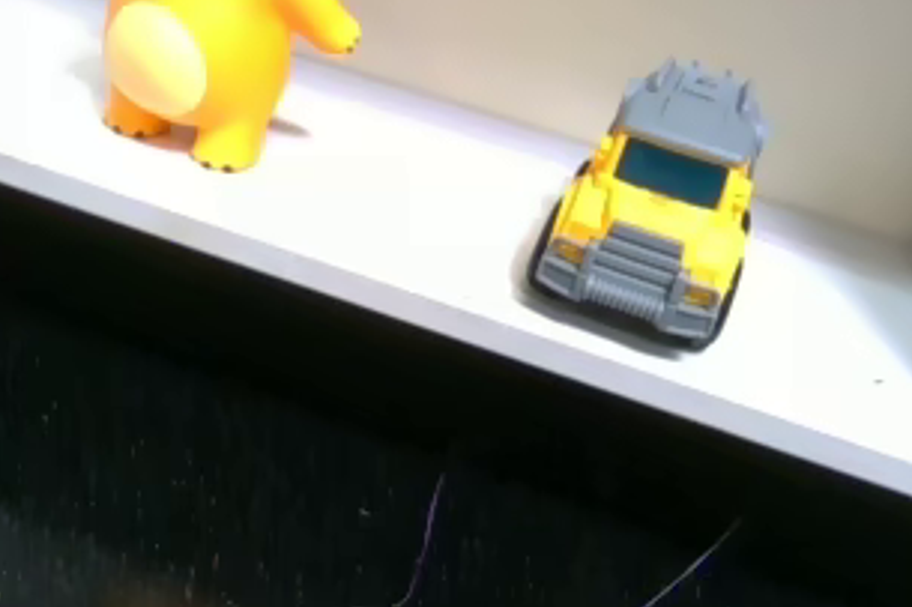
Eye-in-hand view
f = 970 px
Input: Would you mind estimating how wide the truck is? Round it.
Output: ~5 cm
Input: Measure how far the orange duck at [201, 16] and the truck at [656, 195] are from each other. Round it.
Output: ~16 cm
